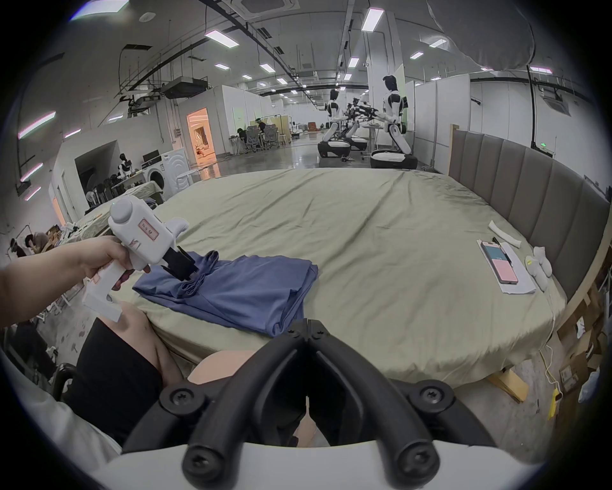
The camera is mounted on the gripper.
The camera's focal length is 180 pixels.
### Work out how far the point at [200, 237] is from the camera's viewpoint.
524 mm

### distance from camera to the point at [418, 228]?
469 mm

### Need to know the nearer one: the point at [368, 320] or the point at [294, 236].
The point at [368, 320]

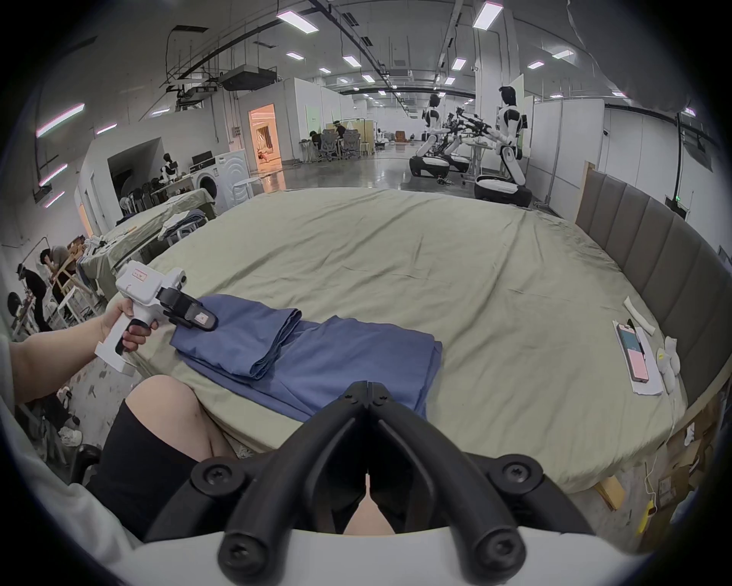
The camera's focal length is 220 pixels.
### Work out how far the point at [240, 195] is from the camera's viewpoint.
2377 mm

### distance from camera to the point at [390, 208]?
810 mm

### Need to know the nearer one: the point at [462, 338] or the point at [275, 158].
The point at [462, 338]

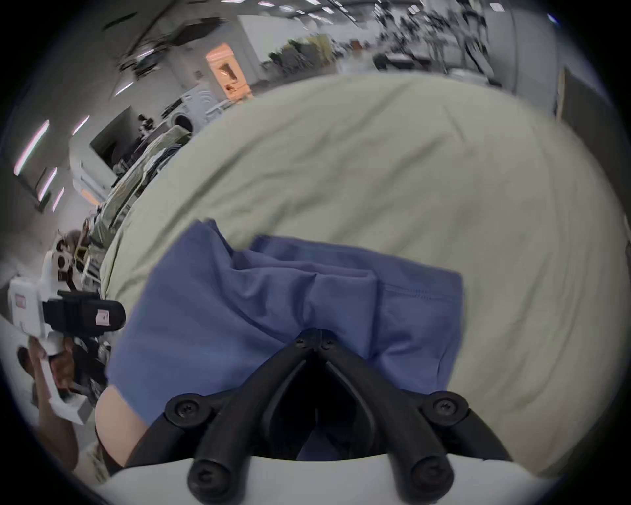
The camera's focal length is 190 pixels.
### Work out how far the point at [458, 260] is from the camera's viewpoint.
110 mm

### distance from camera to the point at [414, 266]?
127 mm

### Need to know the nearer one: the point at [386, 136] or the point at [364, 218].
The point at [364, 218]

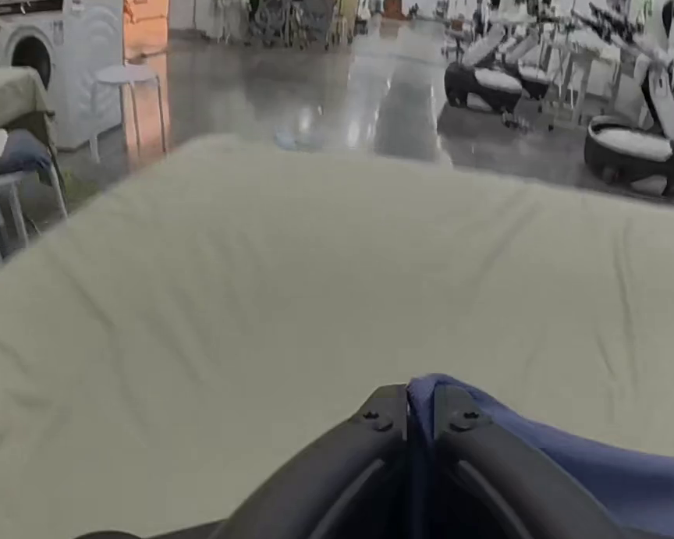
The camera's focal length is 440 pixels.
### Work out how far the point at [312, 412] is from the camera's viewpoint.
441 mm

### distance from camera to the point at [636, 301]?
605 mm

